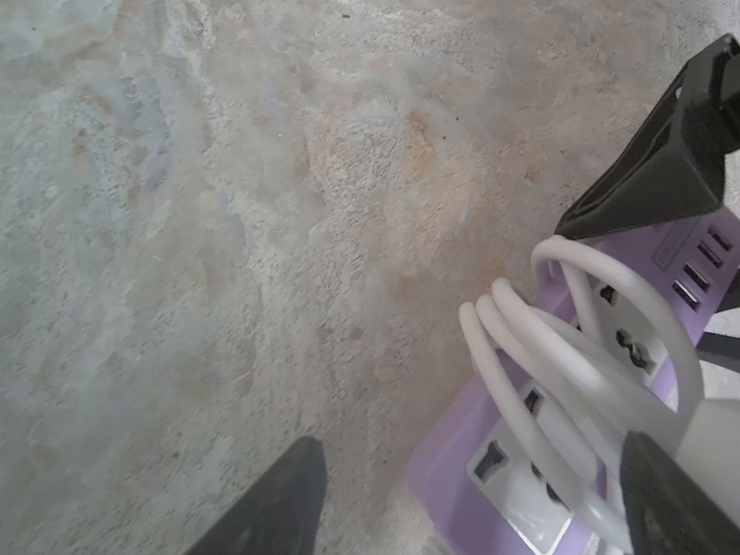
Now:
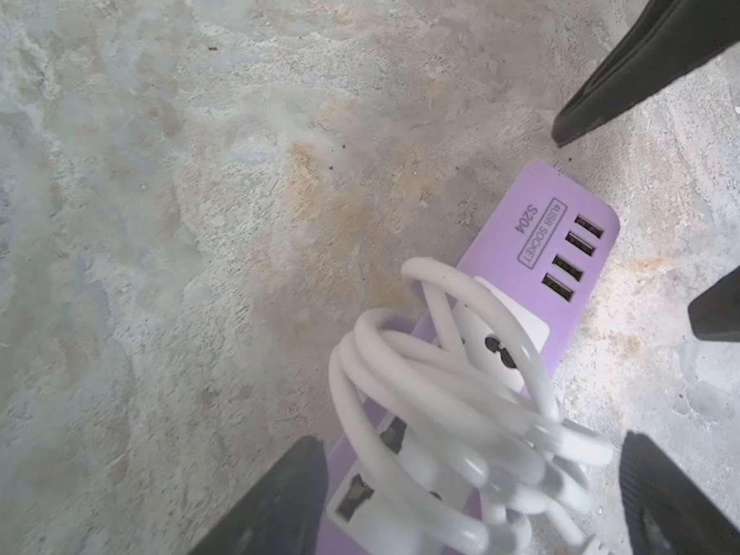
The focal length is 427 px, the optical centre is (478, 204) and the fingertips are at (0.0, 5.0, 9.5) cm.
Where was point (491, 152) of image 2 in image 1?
[596, 140]
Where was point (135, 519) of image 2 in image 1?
[256, 431]
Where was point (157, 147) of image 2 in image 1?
[293, 101]
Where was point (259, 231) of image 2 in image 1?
[376, 188]
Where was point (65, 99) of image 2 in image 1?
[219, 49]
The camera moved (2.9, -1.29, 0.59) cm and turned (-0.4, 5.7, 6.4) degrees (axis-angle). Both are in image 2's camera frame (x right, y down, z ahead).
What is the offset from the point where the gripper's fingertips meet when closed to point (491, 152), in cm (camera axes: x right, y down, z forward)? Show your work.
In image 1: (596, 140)
Lens distortion: small
With the camera's turn undone = (596, 140) rotated by (0.4, -5.7, -6.4) degrees = (544, 128)
Parallax in x = 544 − 491 = 53 px
Pixels from centre = 544 − 478 = 66 px
Depth = (focal length × move right − pixels from centre × move ahead) / parallax = (427 × 2.9 − 66 × 0.59) / 53 = (1238.3 − 38.94) / 53 = 1199.36 / 53 = 22.6 cm
Right of the camera ≈ 0.7 cm
Down from the camera ≈ -2.6 cm
From the fingertips = (right, down, depth) − fingertips = (0.7, -2.6, 22.6) − (0.0, 5.0, 9.5) = (0.7, -7.6, 13.1) cm
Between the fingers? no
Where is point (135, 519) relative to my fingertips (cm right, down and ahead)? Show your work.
In image 1: (256, 431)
Lens distortion: small
With the camera's turn undone = (256, 431) rotated by (0.4, -5.7, -6.4) degrees = (229, 467)
Parallax in x = 229 − 135 = 94 px
Pixels from centre = 229 − 478 = -249 px
Depth = (focal length × move right − pixels from centre × move ahead) / parallax = (427 × 2.9 − (-249) × 0.59) / 94 = (1238.3 − (-146.91)) / 94 = 1385.21 / 94 = 14.7 cm
Right of the camera ≈ -11.8 cm
Down from the camera ≈ 10.1 cm
From the fingertips = (right, down, depth) − fingertips = (-11.8, 10.1, 14.7) − (0.0, 5.0, 9.5) = (-11.8, 5.1, 5.2) cm
Between the fingers? no
